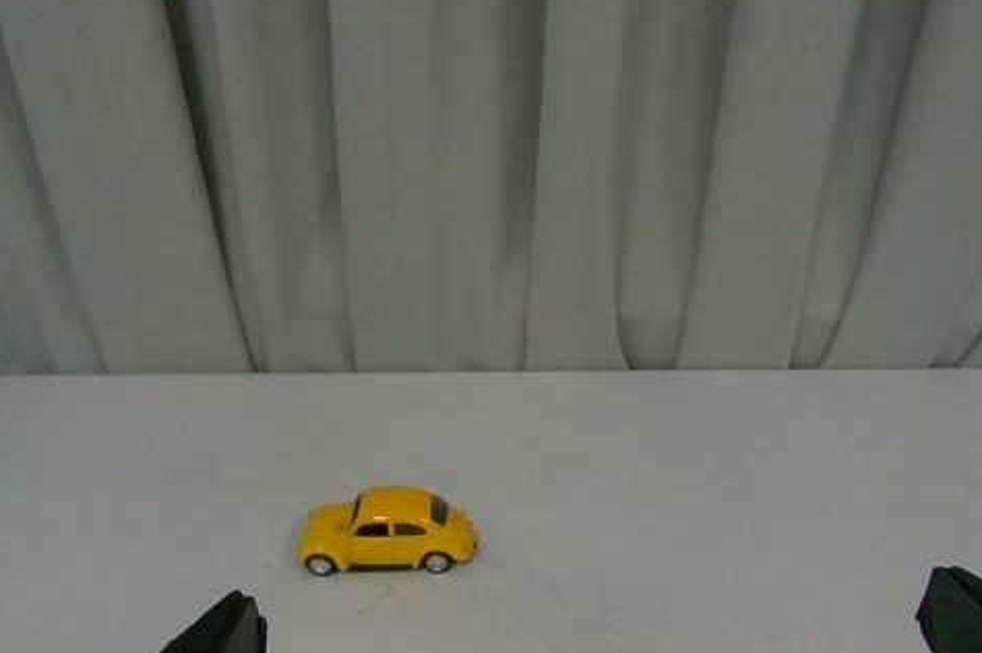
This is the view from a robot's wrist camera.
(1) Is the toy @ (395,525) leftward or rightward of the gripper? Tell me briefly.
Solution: Should be left.
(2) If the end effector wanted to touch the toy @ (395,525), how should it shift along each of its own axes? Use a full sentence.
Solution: Shift 0.061 m to the left, 0.209 m down and 0.282 m forward.
